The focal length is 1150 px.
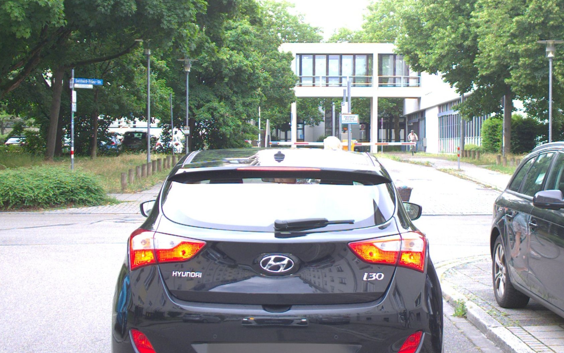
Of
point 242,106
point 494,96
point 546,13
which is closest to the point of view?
point 546,13

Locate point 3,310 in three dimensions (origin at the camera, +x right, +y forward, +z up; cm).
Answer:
(-257, 1065, -123)

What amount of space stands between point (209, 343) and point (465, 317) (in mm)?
4673

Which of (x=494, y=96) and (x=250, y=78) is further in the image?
(x=250, y=78)

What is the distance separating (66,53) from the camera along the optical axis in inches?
1423

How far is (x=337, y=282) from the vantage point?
5.63 meters

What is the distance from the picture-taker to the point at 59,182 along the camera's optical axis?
25811 millimetres

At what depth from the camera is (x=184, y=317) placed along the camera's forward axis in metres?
5.71

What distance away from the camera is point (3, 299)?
37.4ft

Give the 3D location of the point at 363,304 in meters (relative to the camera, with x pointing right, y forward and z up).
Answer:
(0.40, 5.70, -0.63)

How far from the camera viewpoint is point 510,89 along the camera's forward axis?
52654mm

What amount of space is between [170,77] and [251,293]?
5233 cm

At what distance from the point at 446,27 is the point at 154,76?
43.7 feet

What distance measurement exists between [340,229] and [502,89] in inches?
1871

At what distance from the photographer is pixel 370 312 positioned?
18.6ft

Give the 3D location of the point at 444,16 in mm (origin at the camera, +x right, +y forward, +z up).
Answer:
(7132, 50141, 6957)

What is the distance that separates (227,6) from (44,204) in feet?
45.1

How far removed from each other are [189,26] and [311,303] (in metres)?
26.8

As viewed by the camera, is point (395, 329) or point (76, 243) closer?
point (395, 329)

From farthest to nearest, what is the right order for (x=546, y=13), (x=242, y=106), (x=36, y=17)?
(x=242, y=106) > (x=546, y=13) > (x=36, y=17)

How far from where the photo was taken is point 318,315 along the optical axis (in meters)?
5.63

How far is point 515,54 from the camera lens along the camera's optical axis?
4418 cm

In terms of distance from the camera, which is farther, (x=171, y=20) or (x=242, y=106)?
(x=242, y=106)
